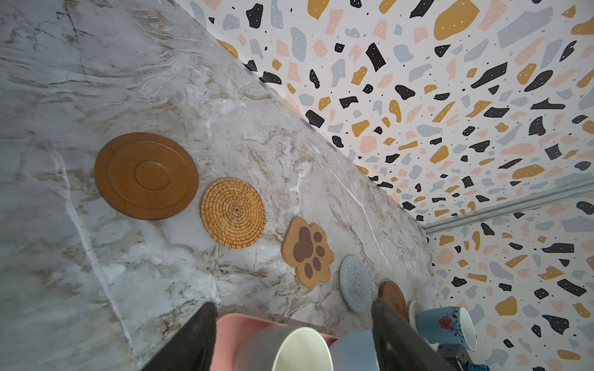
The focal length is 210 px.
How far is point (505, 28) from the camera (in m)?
0.38
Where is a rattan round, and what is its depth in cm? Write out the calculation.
Position in the image: (232, 212)
Endpoints: (224, 178), (240, 248)
Size in pixels = sqrt((240 - 224)^2 + (248 - 178)^2) = 72 px
True size ≈ 10.6 cm
Depth = focal length * true size / size in pixels = 210 * 10.6 / 72 = 30.9 cm
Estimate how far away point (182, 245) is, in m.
0.27
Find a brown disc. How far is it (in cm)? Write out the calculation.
Position in the image: (147, 175)
Endpoints: (146, 133), (146, 219)
Size in pixels = 219 - 133 = 86 px
True size ≈ 10.9 cm
Depth = focal length * true size / size in pixels = 210 * 10.9 / 86 = 26.6 cm
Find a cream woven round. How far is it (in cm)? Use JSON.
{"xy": [414, 312], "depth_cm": 55.3}
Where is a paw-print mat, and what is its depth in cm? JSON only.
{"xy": [306, 253], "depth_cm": 38.6}
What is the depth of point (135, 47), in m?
0.32
